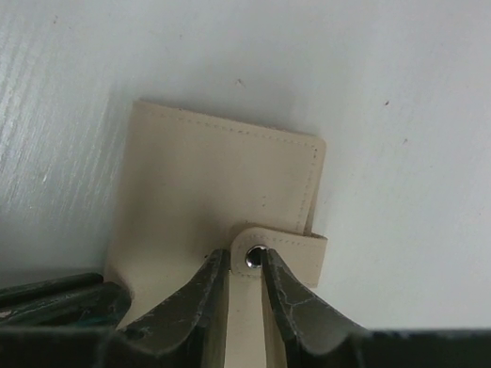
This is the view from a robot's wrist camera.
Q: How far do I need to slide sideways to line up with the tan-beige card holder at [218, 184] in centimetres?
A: left 0.9
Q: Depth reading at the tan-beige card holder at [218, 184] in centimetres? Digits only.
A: 14.8
